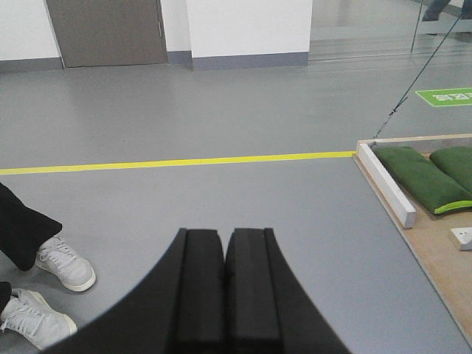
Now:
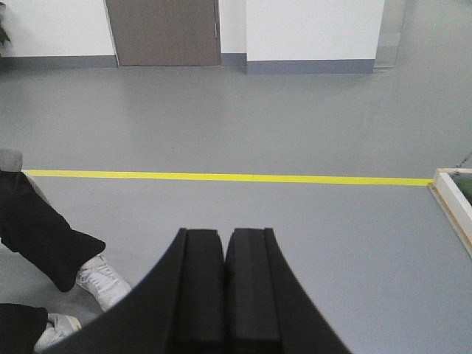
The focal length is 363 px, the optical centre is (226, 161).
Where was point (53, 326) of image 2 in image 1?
[17, 297]
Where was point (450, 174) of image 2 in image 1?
[369, 144]
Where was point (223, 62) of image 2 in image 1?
[170, 59]
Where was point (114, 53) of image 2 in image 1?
[59, 55]
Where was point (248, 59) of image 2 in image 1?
[193, 56]
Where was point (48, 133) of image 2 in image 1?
out of view
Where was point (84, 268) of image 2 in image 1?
[43, 247]
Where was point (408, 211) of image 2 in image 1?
[335, 178]
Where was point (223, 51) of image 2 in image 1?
[168, 49]
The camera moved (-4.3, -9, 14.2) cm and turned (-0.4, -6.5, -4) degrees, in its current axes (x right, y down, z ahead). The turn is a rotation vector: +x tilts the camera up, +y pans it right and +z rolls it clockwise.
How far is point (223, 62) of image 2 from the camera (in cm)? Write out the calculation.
Same point in image 1: (170, 59)
Lens distortion: small
Corrected for the turn = (170, 59) rotated by (0.4, 6.5, 4) degrees = (219, 55)
Parallax in y = 55 - 62 = -7 px, too small to triangulate
Estimated depth ≈ 307.0 cm
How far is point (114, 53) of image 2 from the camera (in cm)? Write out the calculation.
Same point in image 1: (59, 55)
Lens distortion: small
Corrected for the turn = (59, 55) rotated by (0.4, 6.5, 4) degrees = (114, 47)
Parallax in y = 47 - 53 = -6 px, too small to triangulate
Estimated depth ≈ 315.9 cm
